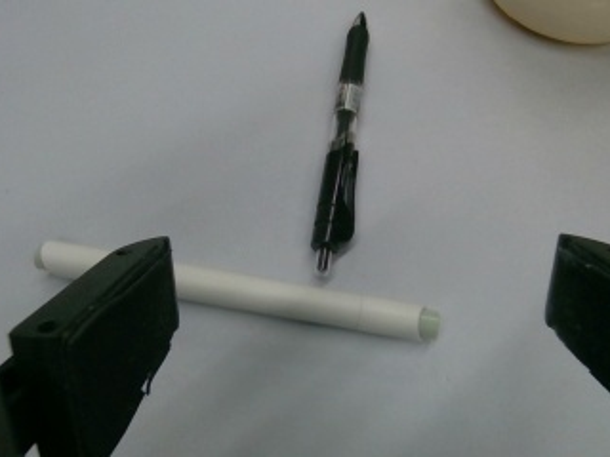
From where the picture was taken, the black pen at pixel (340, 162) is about 6.8 in away.
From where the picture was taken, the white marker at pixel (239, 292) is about 5.9 in away.
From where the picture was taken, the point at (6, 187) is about 7.0 in away.
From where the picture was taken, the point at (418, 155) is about 7.4 in away.
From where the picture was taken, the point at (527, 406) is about 5.6 in away.
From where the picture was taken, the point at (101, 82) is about 8.0 in away.
